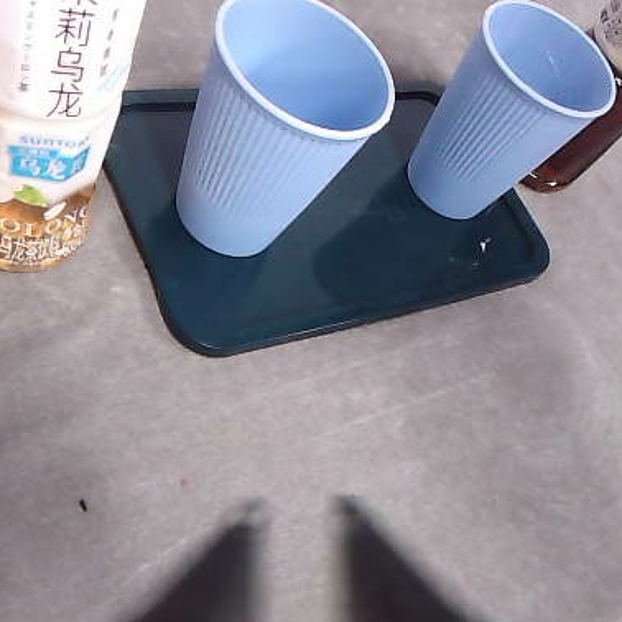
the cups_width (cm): 7.5
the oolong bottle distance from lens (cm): 24.9
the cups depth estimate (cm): 29.4
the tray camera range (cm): 43.0
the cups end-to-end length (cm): 12.2
